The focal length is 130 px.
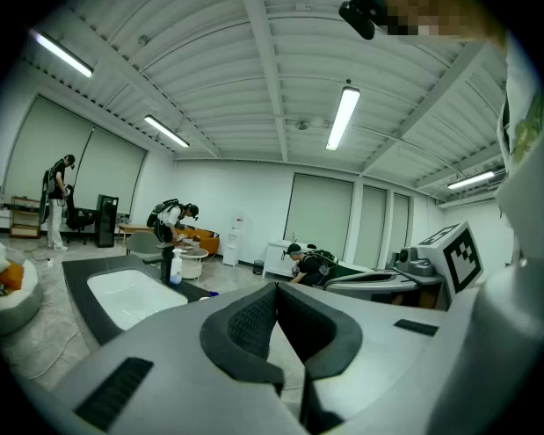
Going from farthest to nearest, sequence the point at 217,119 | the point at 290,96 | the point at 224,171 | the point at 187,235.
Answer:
the point at 224,171, the point at 187,235, the point at 217,119, the point at 290,96

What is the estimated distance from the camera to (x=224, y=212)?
3688 mm

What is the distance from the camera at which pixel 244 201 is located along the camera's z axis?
3635 mm

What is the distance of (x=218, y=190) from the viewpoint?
3788 millimetres

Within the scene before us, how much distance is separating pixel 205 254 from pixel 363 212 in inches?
155.66

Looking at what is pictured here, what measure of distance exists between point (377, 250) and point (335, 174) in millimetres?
2459

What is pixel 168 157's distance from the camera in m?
3.674

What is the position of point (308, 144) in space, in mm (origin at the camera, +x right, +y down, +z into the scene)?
(835, -1677, 2768)

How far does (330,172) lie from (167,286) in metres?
3.933

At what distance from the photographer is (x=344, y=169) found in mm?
3152

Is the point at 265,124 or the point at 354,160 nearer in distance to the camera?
the point at 265,124

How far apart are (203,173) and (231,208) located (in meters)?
1.602

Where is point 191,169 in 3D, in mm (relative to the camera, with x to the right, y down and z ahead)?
(-2747, -1647, 4015)

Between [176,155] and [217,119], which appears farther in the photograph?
[176,155]

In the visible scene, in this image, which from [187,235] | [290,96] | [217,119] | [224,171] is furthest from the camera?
[224,171]

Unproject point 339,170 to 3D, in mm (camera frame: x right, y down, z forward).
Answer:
(1796, -1277, 3209)

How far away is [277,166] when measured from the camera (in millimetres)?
3619

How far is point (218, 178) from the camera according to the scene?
3.830 meters

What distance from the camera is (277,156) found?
346.9 centimetres

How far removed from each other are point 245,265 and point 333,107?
3.812m

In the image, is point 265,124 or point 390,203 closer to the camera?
point 265,124

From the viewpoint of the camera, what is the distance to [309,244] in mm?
2975
